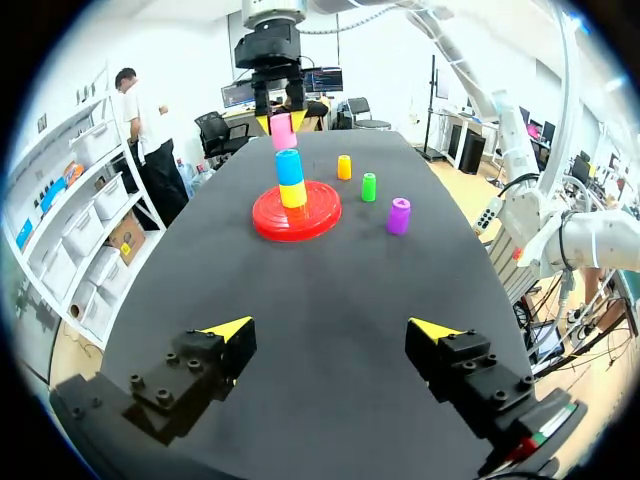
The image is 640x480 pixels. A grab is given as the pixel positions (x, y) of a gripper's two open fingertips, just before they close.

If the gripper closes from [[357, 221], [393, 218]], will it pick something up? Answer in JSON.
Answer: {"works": false, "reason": "finger_hits_object"}

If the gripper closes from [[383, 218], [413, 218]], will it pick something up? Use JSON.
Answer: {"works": true}

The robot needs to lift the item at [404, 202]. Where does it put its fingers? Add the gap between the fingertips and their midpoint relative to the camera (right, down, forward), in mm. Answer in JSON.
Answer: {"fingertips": [[383, 215], [414, 221]], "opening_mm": 53, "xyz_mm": [117, -43, 343]}

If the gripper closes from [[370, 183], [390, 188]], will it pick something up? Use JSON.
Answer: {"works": false, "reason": "slips"}

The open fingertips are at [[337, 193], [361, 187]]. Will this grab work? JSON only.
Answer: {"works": false, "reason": "finger_hits_object"}

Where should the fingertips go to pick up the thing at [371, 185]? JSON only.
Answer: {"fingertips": [[357, 188], [379, 190]]}

